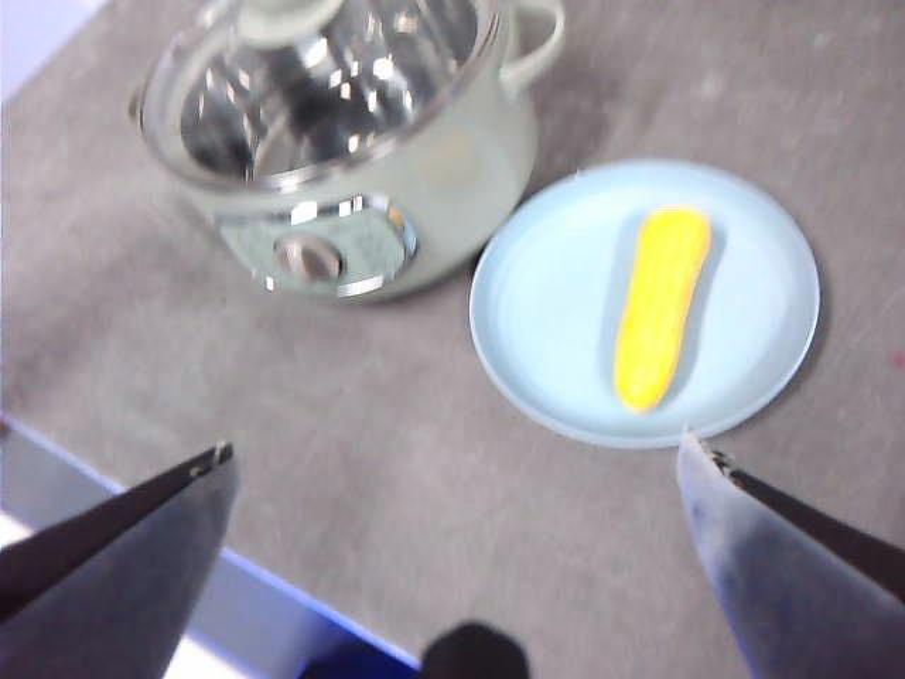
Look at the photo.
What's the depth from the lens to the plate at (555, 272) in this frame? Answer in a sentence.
The estimated depth of the plate from the camera is 0.430 meters.

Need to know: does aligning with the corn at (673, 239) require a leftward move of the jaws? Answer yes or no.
No

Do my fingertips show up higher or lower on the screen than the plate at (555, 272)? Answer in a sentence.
The fingertips are lower in the image.

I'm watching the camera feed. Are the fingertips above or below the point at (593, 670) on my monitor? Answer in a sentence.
The fingertips appear above the point at (593, 670) in the image.

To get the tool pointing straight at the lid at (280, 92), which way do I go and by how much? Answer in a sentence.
Relative to where the gripper currently aims, the lid at (280, 92) lies 0.137 meters left and 0.070 meters up.

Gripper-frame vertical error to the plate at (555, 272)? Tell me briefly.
Go 0.042 meters down.

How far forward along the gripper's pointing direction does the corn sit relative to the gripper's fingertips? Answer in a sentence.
Only counting the approach direction, the corn is forward of the fingertip plane by 0.255 meters.

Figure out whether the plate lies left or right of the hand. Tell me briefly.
The plate lies to the gripper's right.

